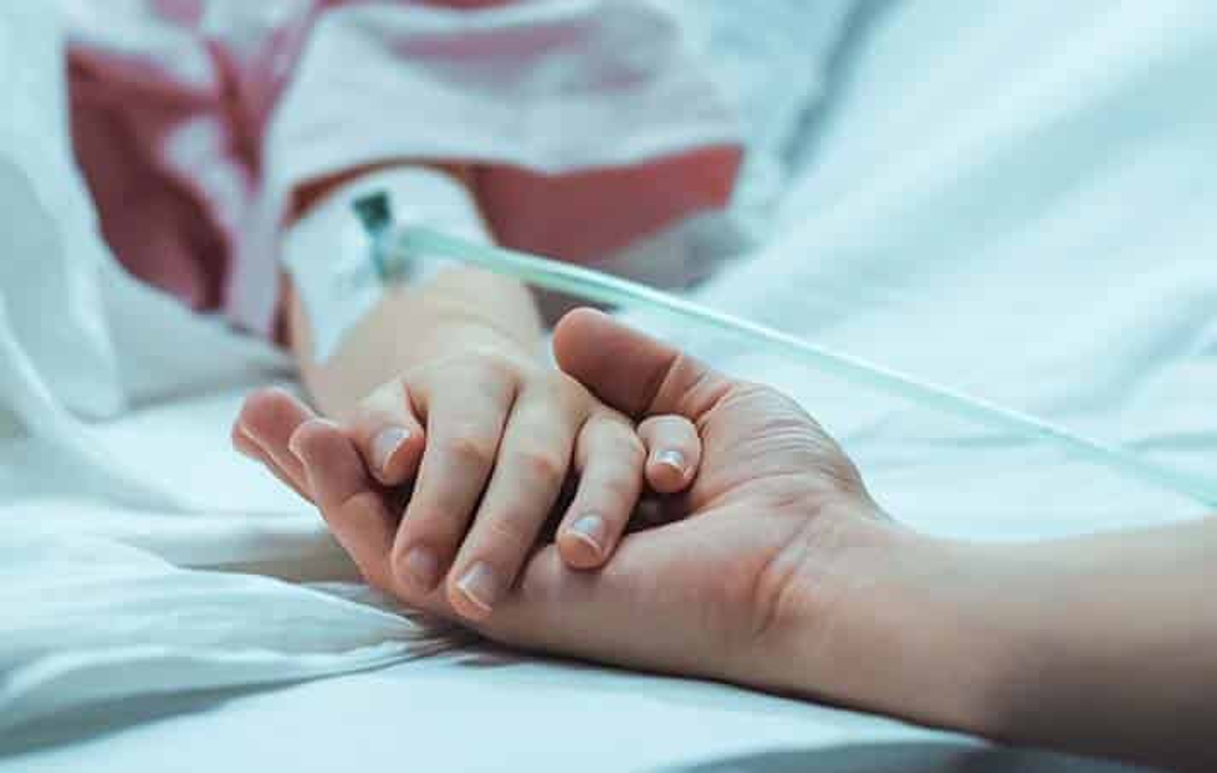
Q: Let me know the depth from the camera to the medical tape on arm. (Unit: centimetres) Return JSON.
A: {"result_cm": 73.7}
